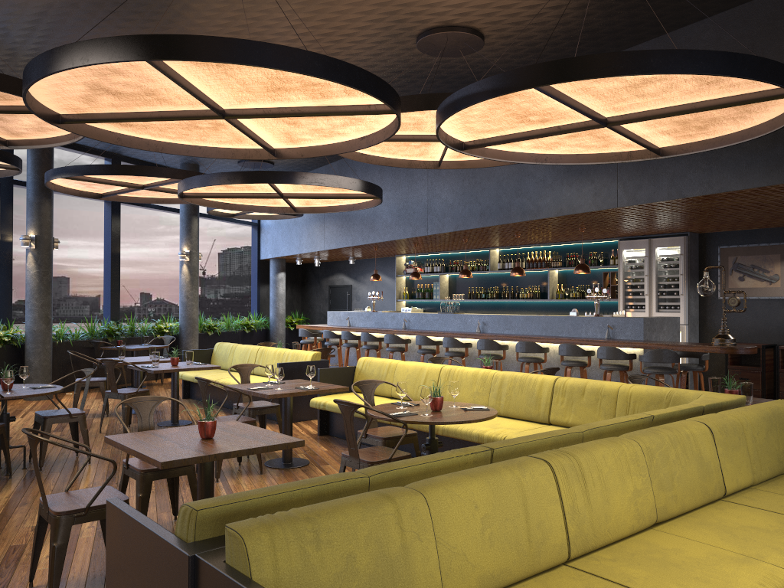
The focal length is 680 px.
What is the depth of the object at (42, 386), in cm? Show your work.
Edge pixels: (27, 387), (54, 385)
Real size ≈ 26.2 cm
Size in the image = √((54 - 27)² + (387 - 385)²) = 27 px
Distance from the camera = focal length · real size / size in the image = 680 · 26.2 / 27 = 659.9 cm
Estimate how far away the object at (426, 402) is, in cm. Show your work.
Edge pixels: (422, 385), (427, 415)
Real size ≈ 22.9 cm
Size in the image = √((427 - 422)² + (415 - 385)²) = 30 px
Distance from the camera = focal length · real size / size in the image = 680 · 22.9 / 30 = 519.1 cm
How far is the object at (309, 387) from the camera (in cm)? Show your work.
Edge pixels: (296, 388), (317, 387)
Real size ≈ 20.4 cm
Size in the image = √((317 - 296)² + (388 - 387)²) = 21 px
Distance from the camera = focal length · real size / size in the image = 680 · 20.4 / 21 = 660.6 cm
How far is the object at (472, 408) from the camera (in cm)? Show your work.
Edge pixels: (459, 408), (488, 407)
Real size ≈ 22.3 cm
Size in the image = √((488 - 459)² + (408 - 407)²) = 29 px
Distance from the camera = focal length · real size / size in the image = 680 · 22.3 / 29 = 522.9 cm
